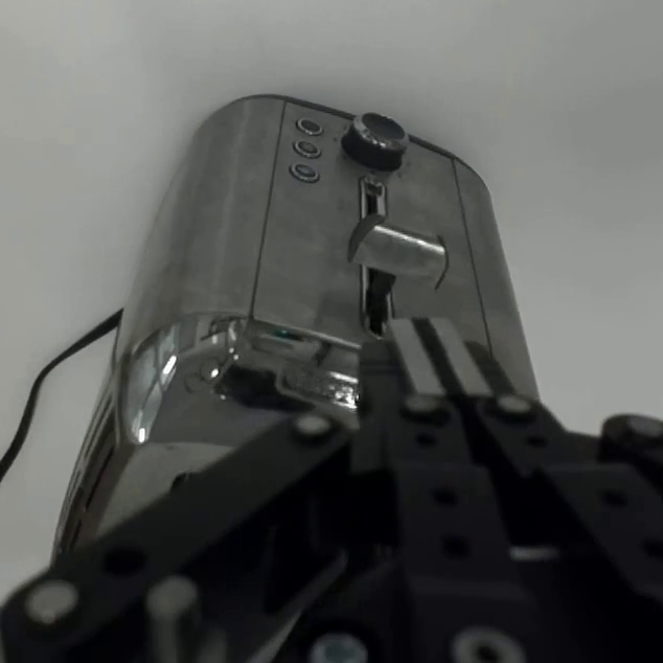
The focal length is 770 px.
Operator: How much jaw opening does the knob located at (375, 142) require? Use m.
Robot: 0.025
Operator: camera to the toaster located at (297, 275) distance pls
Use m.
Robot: 0.247
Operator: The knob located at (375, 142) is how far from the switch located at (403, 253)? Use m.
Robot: 0.075
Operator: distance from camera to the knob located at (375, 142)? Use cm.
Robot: 31.1
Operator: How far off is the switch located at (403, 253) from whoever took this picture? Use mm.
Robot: 253
